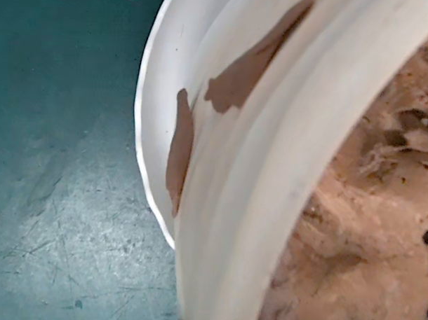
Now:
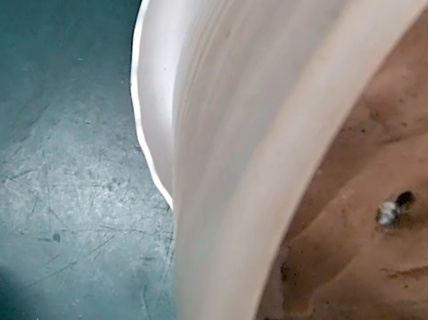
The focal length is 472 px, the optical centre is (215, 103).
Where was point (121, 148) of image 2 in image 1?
[133, 210]
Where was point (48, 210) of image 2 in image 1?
[69, 278]
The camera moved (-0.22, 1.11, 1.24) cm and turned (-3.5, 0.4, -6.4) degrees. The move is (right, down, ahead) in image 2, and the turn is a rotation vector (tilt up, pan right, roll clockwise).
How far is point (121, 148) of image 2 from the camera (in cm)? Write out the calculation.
In image 1: (133, 210)
Lens distortion: small, but non-square pixels can throw off triangulation
Depth by eye ≈ 23.7 cm
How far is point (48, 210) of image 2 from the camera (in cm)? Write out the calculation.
In image 1: (69, 278)
Lens distortion: small, but non-square pixels can throw off triangulation
Depth by eye ≈ 24.3 cm
